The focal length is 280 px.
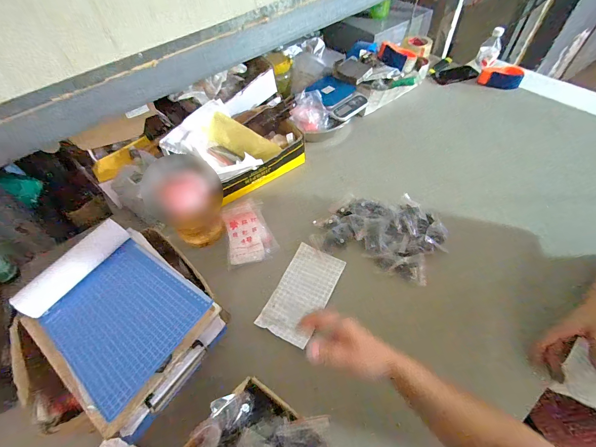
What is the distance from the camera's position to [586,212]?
3.608 feet

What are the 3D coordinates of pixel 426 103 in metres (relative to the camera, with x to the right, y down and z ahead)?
(0.577, -0.540, 1.288)

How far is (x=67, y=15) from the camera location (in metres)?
0.563

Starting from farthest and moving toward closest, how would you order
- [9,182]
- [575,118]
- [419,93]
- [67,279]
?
1. [419,93]
2. [575,118]
3. [9,182]
4. [67,279]

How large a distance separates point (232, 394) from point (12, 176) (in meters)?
0.876

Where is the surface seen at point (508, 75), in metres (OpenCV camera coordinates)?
(0.784, -0.551, 1.072)

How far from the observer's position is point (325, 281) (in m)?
0.671

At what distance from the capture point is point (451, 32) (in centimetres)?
139.9

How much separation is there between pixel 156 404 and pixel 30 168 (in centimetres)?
81.0

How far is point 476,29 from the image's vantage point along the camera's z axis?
5.569 feet

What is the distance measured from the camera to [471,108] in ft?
3.961

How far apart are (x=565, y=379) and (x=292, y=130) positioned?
2.788ft

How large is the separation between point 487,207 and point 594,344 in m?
0.997

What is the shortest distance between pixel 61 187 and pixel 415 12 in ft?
5.439

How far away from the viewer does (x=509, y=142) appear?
3.980 feet

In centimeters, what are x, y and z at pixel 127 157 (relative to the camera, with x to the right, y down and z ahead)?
(-52.6, -20.1, 86.3)

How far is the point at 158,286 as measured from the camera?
0.522m

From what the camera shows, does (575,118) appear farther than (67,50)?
Yes

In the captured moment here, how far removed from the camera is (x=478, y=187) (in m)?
1.379

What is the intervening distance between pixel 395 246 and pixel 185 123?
0.699m

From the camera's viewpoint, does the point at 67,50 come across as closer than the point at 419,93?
Yes

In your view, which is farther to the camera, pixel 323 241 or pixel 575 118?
pixel 575 118

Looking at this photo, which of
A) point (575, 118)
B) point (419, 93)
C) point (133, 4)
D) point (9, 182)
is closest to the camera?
point (133, 4)
